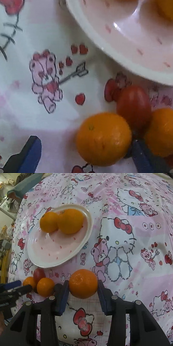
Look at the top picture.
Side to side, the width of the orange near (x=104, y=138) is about 4.3 cm.
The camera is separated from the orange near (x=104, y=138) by 11.2 cm.
